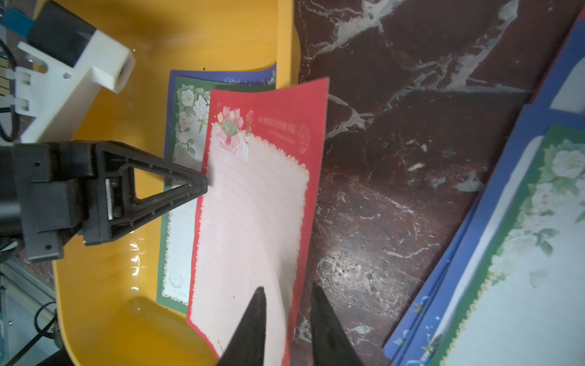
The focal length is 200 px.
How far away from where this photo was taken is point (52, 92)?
0.13 metres

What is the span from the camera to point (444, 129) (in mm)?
146

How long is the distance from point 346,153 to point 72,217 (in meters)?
0.19

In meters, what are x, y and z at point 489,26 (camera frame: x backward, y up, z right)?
(-0.132, 0.092, 0.130)

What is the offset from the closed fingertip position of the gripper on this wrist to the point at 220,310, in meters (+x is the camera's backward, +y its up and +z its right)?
(-0.103, -0.067, -0.066)

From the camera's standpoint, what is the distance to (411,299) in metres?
0.17

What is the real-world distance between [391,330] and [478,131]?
0.16 m

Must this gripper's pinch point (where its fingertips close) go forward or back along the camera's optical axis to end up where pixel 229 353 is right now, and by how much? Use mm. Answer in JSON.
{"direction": "back", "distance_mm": 34}

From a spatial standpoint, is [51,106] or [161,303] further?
[161,303]

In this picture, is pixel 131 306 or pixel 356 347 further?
pixel 131 306

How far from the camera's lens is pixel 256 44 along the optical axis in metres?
0.18

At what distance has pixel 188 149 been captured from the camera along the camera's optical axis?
214 millimetres

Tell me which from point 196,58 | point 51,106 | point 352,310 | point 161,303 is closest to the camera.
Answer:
point 51,106

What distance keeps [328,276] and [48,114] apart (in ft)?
0.76

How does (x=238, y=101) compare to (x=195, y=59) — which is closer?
(x=238, y=101)

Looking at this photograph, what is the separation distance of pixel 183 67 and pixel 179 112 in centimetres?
4.2

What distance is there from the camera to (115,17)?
19.2 cm

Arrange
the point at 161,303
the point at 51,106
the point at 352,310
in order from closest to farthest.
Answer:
the point at 51,106, the point at 352,310, the point at 161,303

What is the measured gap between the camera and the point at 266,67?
18.0cm

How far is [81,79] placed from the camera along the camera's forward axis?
13.5 centimetres

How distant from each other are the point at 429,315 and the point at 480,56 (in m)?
0.17

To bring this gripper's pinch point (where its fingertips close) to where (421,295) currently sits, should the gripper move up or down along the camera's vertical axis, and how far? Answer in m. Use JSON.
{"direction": "down", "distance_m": 0.032}

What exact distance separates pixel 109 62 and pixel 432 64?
22.3 centimetres

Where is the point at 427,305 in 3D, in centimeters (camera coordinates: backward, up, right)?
(-15.6, -8.9, 10.7)

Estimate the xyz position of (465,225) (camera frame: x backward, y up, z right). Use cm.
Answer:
(-14.5, -3.0, 12.5)

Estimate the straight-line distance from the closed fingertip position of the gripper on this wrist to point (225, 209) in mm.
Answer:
110

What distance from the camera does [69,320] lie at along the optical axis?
0.22 metres
